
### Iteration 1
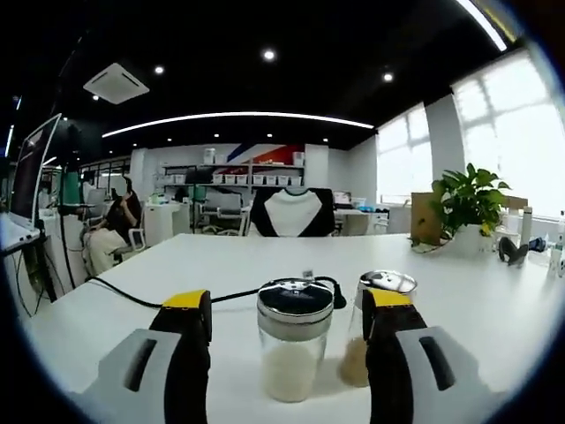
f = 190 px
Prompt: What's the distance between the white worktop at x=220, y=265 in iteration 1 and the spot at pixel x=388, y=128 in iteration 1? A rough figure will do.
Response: ~14 feet


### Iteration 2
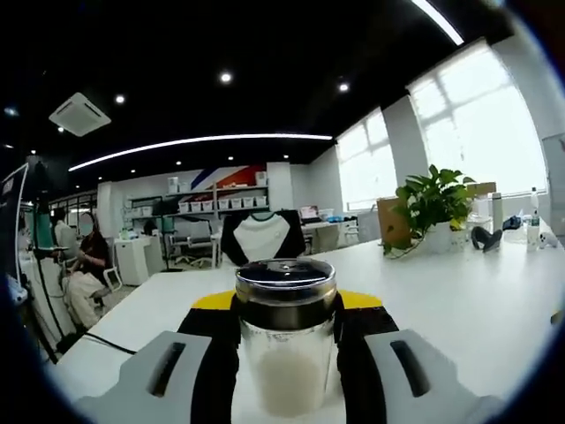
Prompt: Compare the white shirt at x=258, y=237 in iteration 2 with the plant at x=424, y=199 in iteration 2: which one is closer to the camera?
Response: The plant

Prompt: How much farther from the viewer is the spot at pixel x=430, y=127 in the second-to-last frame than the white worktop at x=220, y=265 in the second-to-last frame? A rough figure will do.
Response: ~5 feet

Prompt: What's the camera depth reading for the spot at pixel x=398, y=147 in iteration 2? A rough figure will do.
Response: ~8 feet

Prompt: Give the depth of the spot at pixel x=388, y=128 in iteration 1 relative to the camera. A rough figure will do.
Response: ~11 feet

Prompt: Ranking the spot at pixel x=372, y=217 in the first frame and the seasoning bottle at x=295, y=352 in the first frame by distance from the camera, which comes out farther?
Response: The spot at pixel x=372, y=217 in the first frame

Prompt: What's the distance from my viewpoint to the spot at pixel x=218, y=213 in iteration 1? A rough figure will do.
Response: ~13 feet

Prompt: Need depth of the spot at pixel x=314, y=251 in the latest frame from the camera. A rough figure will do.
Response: ~12 feet

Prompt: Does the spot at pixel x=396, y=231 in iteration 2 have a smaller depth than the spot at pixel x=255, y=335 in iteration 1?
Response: No

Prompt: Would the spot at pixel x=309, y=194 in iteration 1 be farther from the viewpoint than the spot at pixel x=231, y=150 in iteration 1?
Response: No

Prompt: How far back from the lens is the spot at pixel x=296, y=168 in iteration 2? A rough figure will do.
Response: ~18 feet

